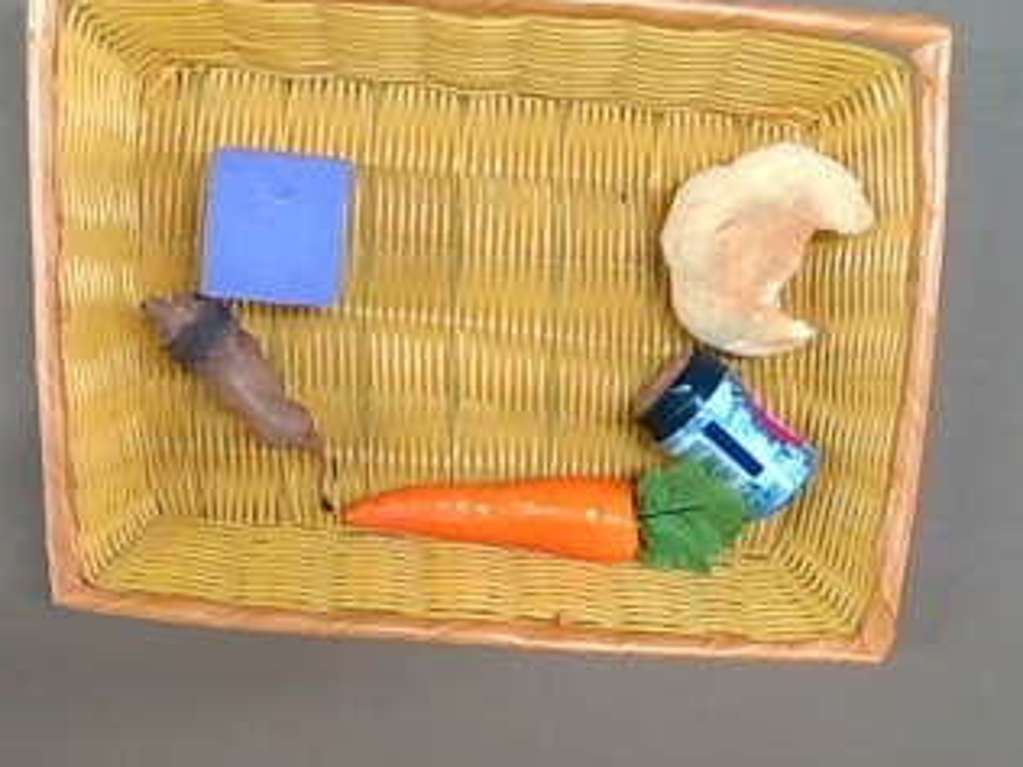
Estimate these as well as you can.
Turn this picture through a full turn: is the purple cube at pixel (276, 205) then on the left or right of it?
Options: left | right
left
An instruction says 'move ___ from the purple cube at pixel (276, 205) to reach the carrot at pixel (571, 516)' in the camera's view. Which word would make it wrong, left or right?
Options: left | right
left
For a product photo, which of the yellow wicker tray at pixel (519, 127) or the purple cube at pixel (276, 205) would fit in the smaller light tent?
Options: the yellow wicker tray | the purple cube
the purple cube
